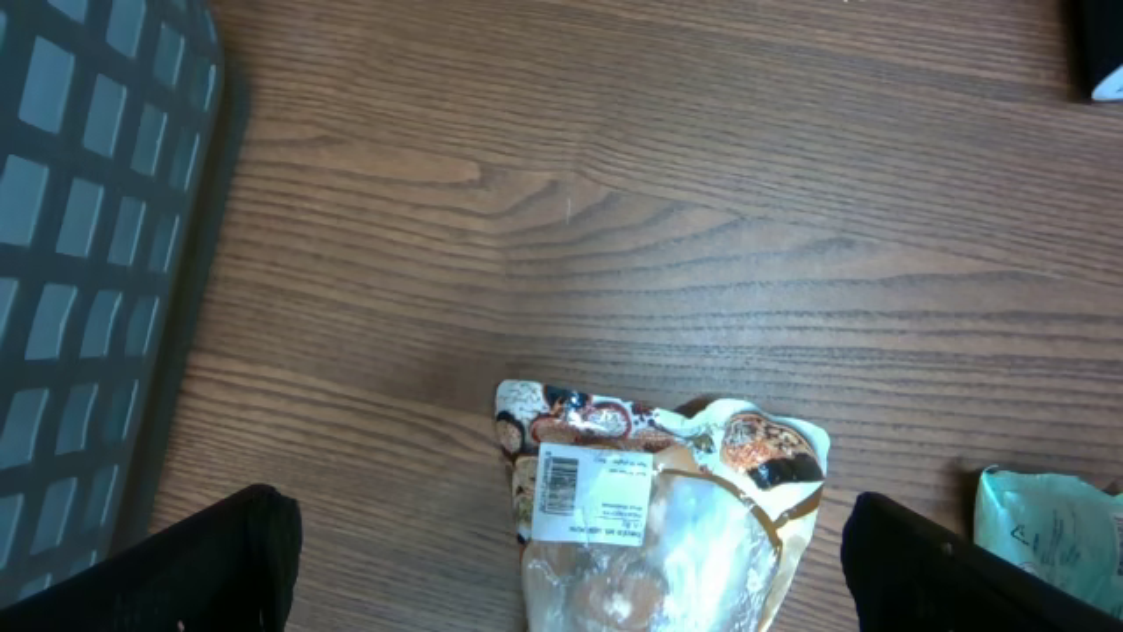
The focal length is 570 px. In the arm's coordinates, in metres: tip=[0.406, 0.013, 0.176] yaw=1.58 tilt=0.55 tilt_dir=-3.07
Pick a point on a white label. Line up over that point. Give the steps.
White label: at (593, 481)
Going straight down, the gripper lands at: (576, 427)
Error right in the picture ≈ 0.008 m
Error up in the picture ≈ -0.022 m
Picture right, in the arm's axes = (cos(yaw), sin(yaw)) = (cos(1.58), sin(1.58)) = (-0.009, 1.000)
Picture up, in the arm's axes = (-sin(yaw), cos(yaw)) = (-1.000, -0.009)
Move = error right × picture right + error up × picture up = 0.008 × (-0.009, 1.000) + (-0.022) × (-1.000, -0.009) = (0.022, 0.008) m
Target = tip + move = (0.406, 0.013) + (0.022, 0.008) = (0.428, 0.021) m
Length of the move = √(0.022² + 0.008²) = 0.023 m
Lined up to begin with (within 0.02 m)? 0.023 ≥ 0.02, so no
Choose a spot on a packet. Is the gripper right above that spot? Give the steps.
Packet: at (664, 499)
Going straight down, the gripper lands at: (576, 427)
Error right in the picture ≈ 0.039 m
Error up in the picture ≈ -0.030 m
Picture right, in the arm's axes = (cos(yaw), sin(yaw)) = (cos(1.58), sin(1.58)) = (-0.009, 1.000)
Picture up, in the arm's axes = (-sin(yaw), cos(yaw)) = (-1.000, -0.009)
Move = error right × picture right + error up × picture up = 0.039 × (-0.009, 1.000) + (-0.030) × (-1.000, -0.009) = (0.030, 0.039) m
Target = tip + move = (0.406, 0.013) + (0.030, 0.039) = (0.436, 0.052) m
Length of the move = √(0.030² + 0.039²) = 0.049 m
Lined up (within 0.02 m)? 0.049 ≥ 0.02, so no
